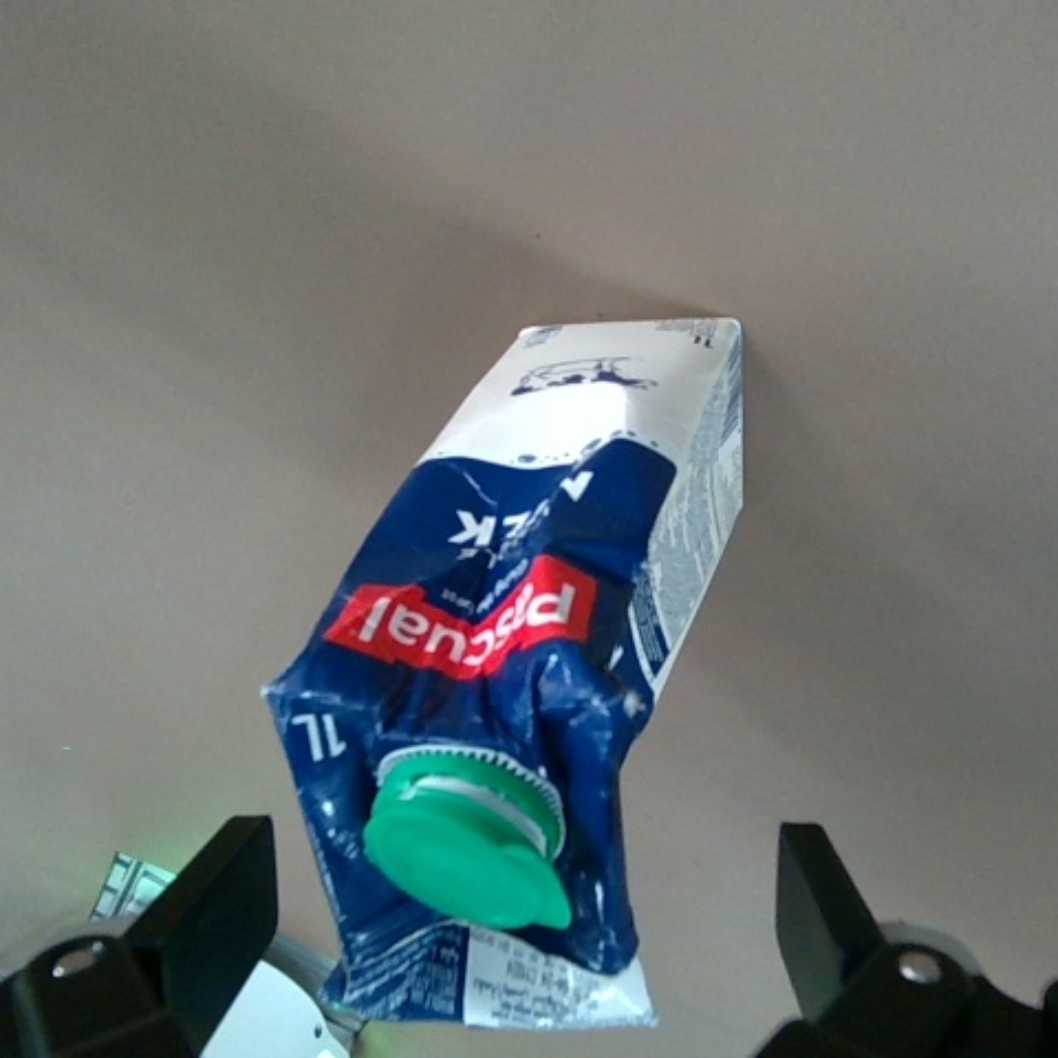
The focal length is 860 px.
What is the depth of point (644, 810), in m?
0.40
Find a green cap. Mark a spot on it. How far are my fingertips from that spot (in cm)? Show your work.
Where the fingertips would meet: at (535, 843), depth ~ 16.4 cm
Green cap: at (466, 832), depth ~ 12.4 cm
Forward = object depth - fingertip depth = 12.4 - 16.4 = -4.0 cm
Right of the fingertips ~ -0.7 cm
Down from the fingertips ~ -1.6 cm
Straight-line distance = sqrt(forward**2 + right**2 + down**2) = sqrt((-4.0)**2 + (-0.7)**2 + (-1.6)**2) = 4.4 cm
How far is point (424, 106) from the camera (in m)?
0.26
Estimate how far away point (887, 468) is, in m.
0.29
